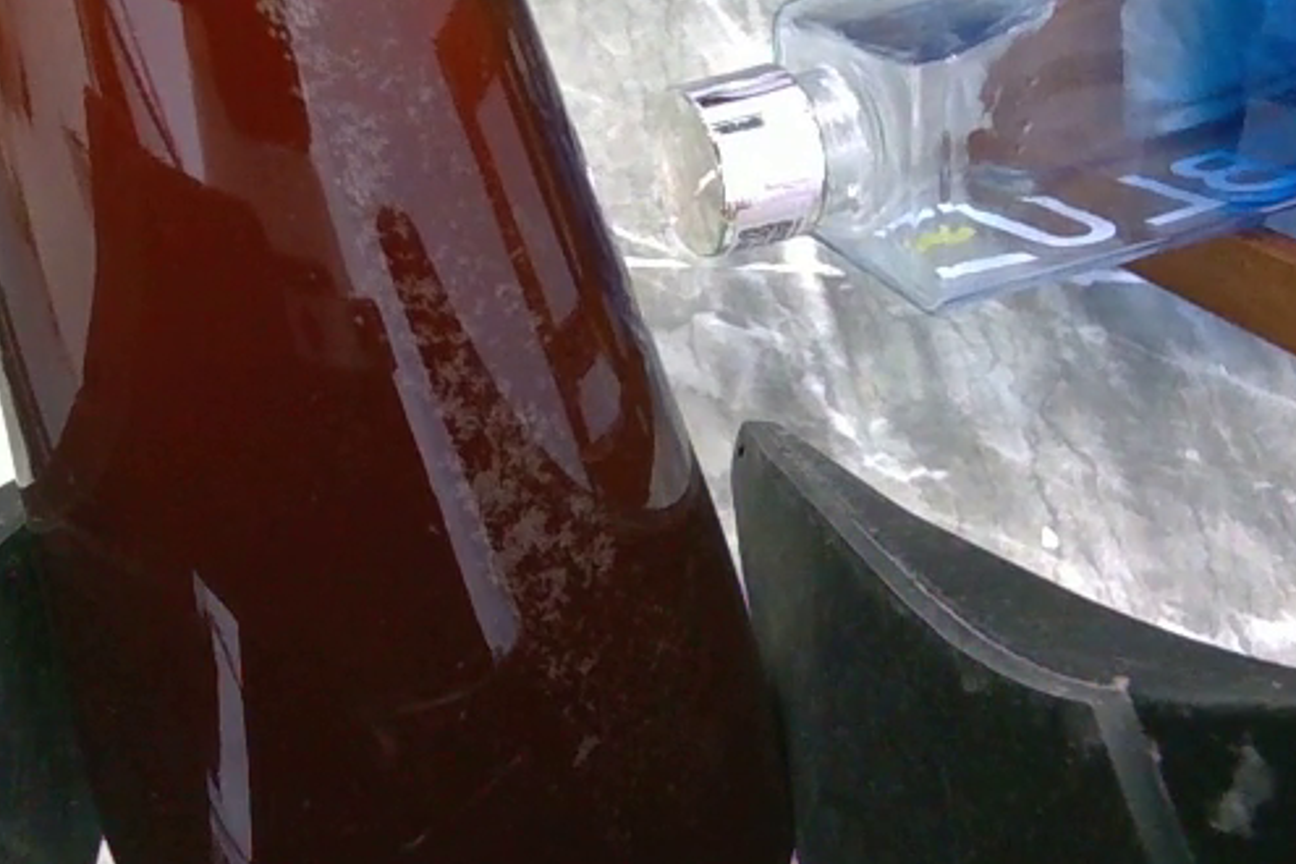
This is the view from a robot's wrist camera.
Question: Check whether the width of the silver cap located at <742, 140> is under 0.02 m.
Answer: no

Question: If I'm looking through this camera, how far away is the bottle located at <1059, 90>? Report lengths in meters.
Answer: 0.205 m

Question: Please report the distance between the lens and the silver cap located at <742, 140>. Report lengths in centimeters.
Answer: 20.6 cm

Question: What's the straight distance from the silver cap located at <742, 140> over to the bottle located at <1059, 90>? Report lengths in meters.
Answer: 0.058 m

